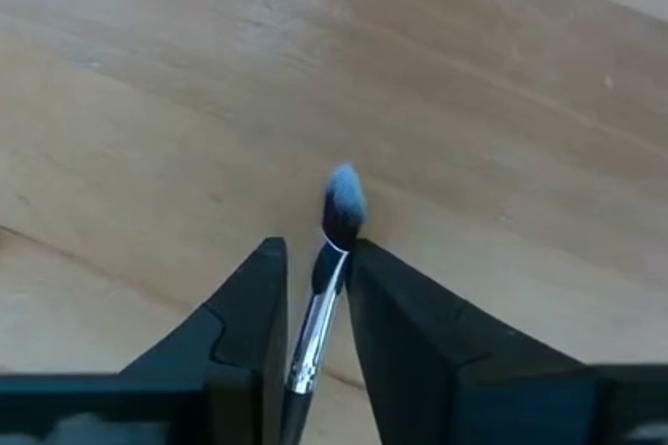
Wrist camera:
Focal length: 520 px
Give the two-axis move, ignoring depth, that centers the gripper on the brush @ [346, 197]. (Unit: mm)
4 millimetres to the right, 14 millimetres up
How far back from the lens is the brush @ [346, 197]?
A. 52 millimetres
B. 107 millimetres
B.
